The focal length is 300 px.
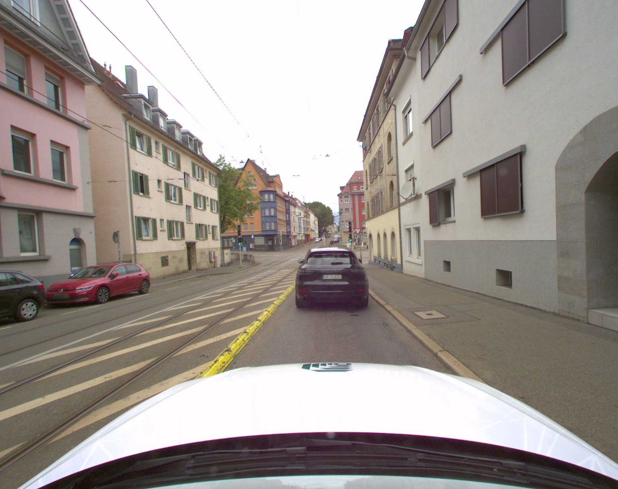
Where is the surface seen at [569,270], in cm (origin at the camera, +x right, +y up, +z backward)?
(458, -44, -510)

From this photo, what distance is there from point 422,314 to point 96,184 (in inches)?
825

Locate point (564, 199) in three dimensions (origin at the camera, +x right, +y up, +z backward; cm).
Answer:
(450, 77, -512)

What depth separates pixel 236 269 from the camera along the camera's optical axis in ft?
96.0

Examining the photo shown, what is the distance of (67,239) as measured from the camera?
14.8 m

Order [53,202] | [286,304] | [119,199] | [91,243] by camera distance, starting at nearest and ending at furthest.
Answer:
[286,304], [53,202], [91,243], [119,199]

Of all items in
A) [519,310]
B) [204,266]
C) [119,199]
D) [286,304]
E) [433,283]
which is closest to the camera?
[519,310]

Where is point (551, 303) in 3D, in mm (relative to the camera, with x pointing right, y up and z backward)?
(4614, -1106, -5547)

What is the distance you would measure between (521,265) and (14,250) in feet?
56.4

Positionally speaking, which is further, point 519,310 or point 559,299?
point 519,310

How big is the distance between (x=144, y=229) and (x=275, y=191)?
52874 millimetres

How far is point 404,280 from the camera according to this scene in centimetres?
1305

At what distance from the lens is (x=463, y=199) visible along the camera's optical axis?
9.03 metres

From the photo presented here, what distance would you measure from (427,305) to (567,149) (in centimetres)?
414

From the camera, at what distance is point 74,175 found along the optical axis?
613 inches

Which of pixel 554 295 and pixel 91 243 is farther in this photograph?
pixel 91 243

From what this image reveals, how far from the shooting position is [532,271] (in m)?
6.06

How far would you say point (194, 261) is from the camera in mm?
28751

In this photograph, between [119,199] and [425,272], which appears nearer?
[425,272]

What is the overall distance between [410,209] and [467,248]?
6628 millimetres

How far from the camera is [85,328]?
280 inches

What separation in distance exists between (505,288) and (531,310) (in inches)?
47.2

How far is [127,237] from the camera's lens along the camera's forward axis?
19476 millimetres
